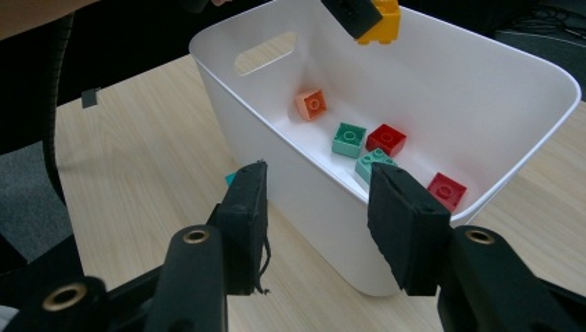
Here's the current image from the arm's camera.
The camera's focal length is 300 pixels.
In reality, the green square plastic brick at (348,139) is three centimetres wide.
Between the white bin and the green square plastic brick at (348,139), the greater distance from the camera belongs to the green square plastic brick.
